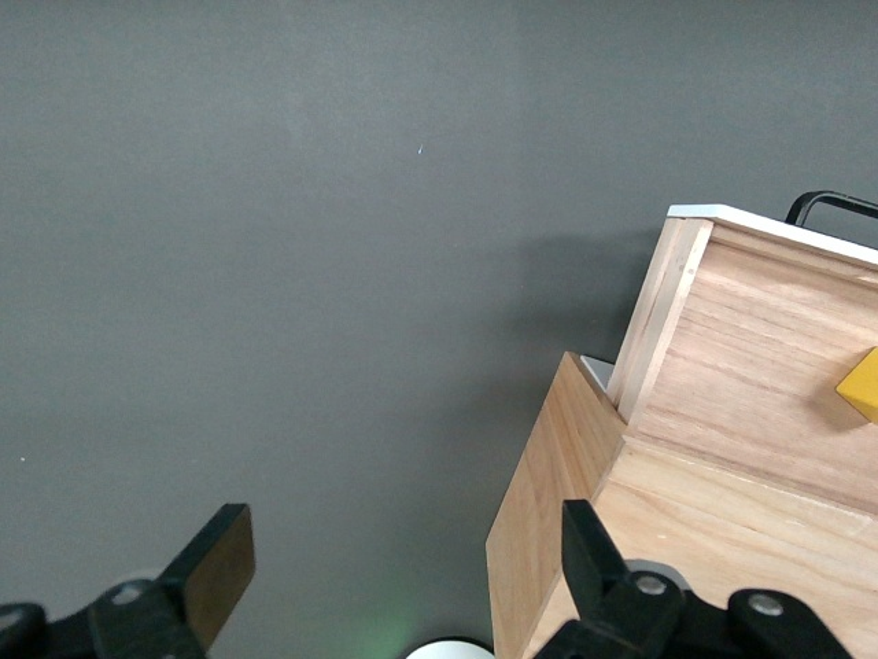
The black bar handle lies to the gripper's right.
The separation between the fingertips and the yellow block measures 43.2 cm.
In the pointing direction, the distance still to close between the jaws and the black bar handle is 23.0 cm.
